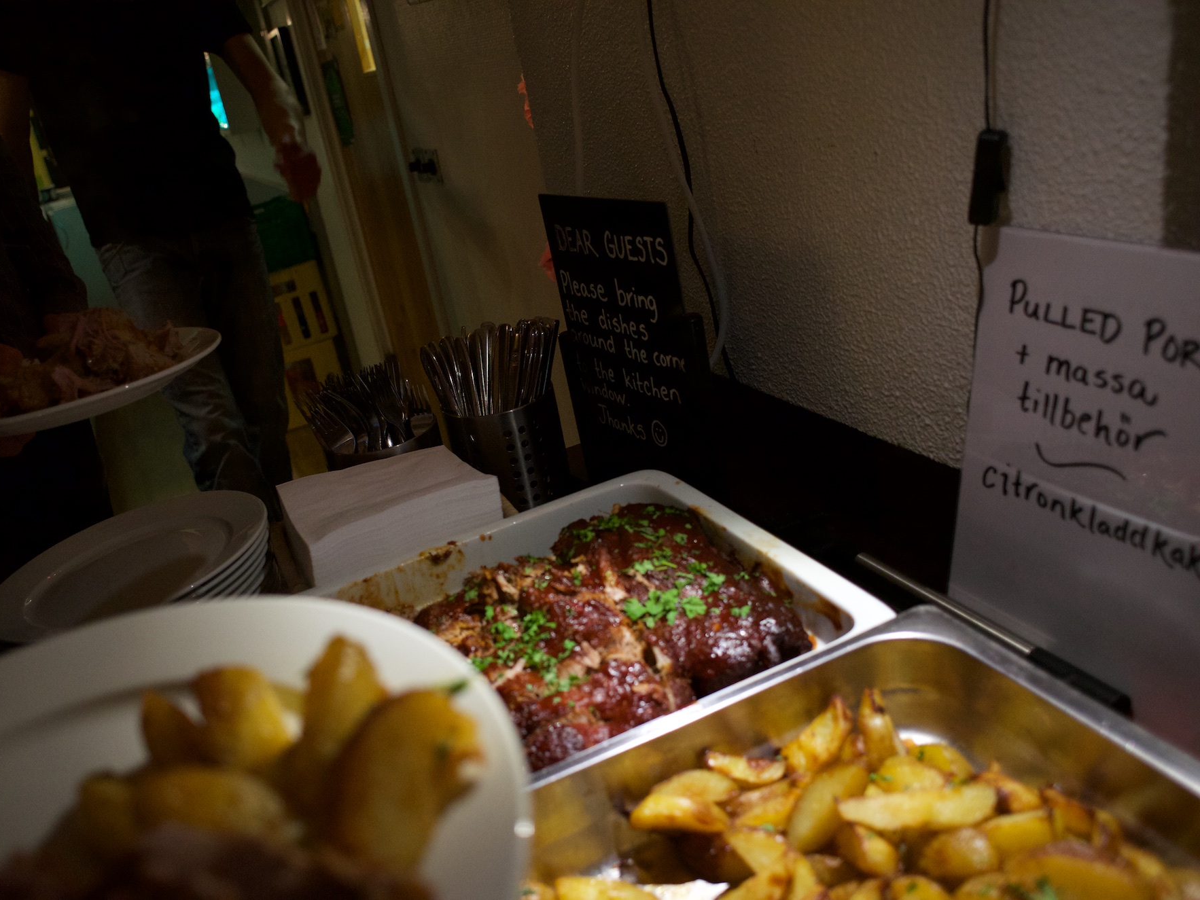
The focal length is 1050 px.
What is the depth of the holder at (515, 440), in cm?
115.0
